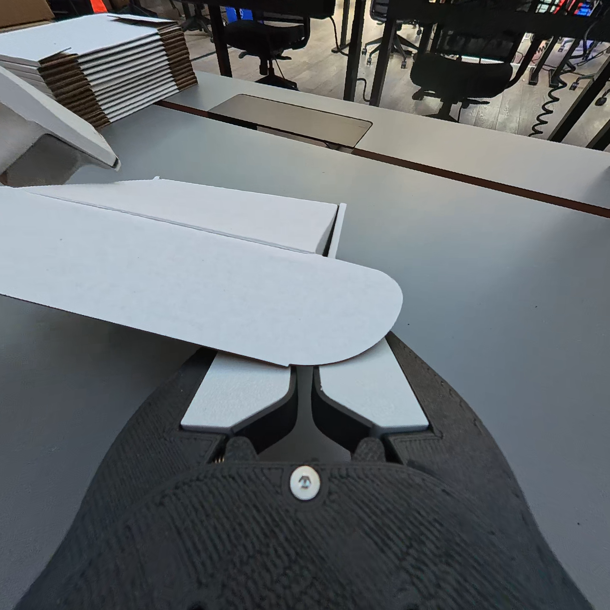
- please estimate depth for the box seen at (231, 214)
[cm] Digits only.
= 13.9
- which is deeper the spot at pixel (13, 318) or the spot at pixel (185, 4)
= spot at pixel (185, 4)
- does the spot at pixel (518, 418) exceed 30 cm in distance from the camera
= no
- What's the distance to the spot at pixel (422, 69) from the camera position (cm)? Digits only.
= 143.5
